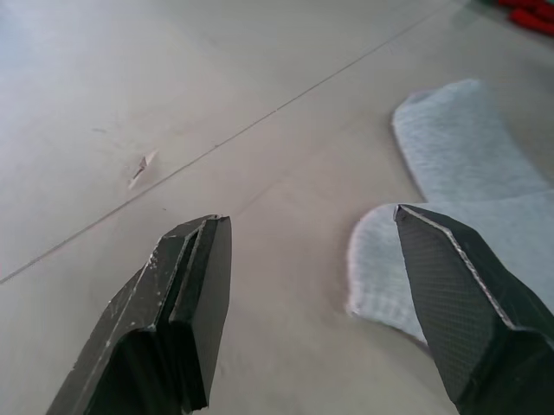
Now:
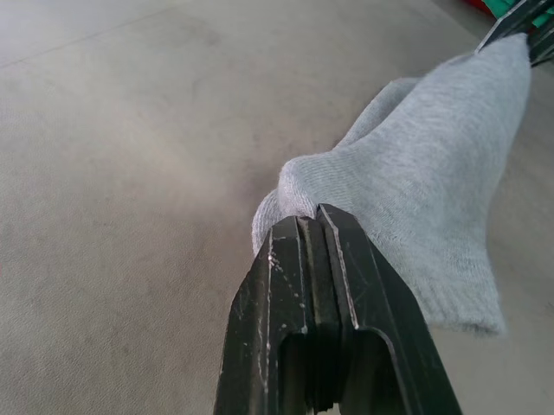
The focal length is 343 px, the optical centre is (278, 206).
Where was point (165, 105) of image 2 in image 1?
[389, 182]
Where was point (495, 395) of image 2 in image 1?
out of view
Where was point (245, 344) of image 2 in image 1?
on the gripper
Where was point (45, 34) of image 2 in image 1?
[273, 129]
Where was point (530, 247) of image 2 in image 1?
out of view
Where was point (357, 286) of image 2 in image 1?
on the gripper
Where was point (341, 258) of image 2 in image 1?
on the gripper
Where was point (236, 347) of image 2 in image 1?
on the gripper
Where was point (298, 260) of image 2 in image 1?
on the gripper
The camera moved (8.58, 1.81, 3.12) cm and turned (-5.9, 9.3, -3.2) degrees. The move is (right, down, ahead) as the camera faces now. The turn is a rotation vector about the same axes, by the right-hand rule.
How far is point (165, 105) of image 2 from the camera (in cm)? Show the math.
Same point in image 1: (389, 182)
Lens distortion: small
Without the rotation = (389, 182) rotated by (5.9, -9.3, 3.2) degrees = (333, 152)
Disparity in x = 333 - 165 = 168 px
Pixels from centre = 333 - 278 = 55 px
Depth = (focal length × move right - pixels from centre × move ahead) / disparity = (343 × 8.58 - 55 × 3.12) / 168 = (2942.94 - 171.6) / 168 = 2771.34 / 168 = 16.5 cm
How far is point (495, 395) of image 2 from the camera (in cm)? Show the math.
Same point in image 1: out of view, so can't triangulate
Depth by eye ≈ 12.1 cm
